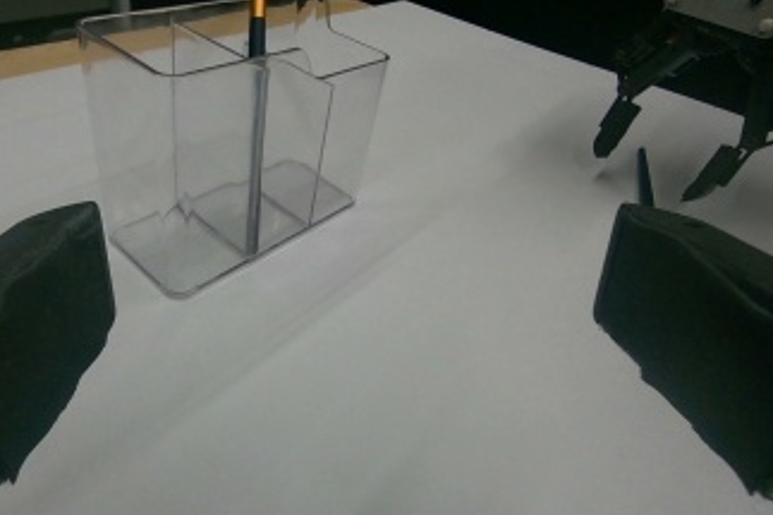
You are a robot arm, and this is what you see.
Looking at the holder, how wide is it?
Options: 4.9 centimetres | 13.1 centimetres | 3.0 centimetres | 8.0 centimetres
13.1 centimetres

